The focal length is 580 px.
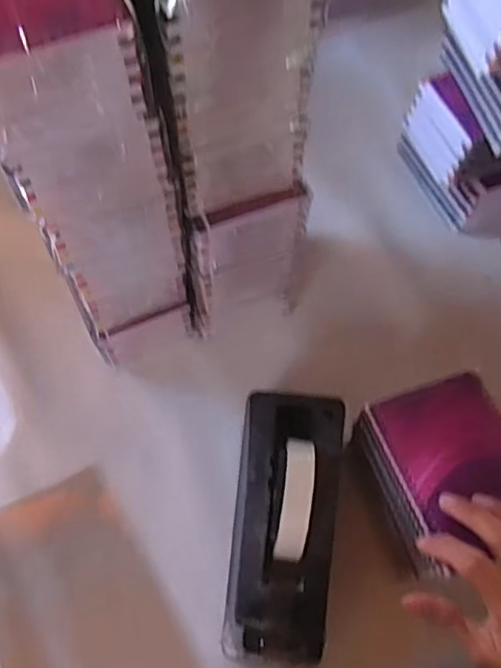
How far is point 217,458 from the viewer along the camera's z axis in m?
0.519

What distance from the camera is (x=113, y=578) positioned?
472 millimetres

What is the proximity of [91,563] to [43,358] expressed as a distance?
8.20 inches

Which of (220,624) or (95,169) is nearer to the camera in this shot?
(95,169)

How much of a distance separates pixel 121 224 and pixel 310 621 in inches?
12.31

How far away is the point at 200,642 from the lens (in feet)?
1.462

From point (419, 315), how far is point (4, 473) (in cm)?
42.8

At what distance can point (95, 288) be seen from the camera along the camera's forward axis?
18.31 inches

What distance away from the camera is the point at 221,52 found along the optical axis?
0.340 m

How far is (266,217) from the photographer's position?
0.468m

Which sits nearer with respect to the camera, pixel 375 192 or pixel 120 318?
pixel 120 318

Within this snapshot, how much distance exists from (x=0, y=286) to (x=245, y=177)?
0.995 ft

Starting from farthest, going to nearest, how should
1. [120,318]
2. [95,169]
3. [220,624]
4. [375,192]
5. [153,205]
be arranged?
[375,192], [120,318], [220,624], [153,205], [95,169]

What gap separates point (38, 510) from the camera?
493 mm

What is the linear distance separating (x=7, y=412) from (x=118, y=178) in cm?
27.8

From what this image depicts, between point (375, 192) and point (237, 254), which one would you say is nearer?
point (237, 254)

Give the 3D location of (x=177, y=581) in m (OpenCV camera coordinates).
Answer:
(-0.062, 0.213, 0.470)

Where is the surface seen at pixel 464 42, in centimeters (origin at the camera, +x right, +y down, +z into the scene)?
(16.5, -22.7, 53.9)

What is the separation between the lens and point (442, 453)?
1.376 feet

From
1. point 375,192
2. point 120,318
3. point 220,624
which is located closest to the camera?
point 220,624

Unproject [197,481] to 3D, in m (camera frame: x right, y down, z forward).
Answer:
(-0.048, 0.134, 0.510)

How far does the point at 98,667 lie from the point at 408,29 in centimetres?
82.3

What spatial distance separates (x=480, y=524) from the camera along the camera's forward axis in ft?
1.262
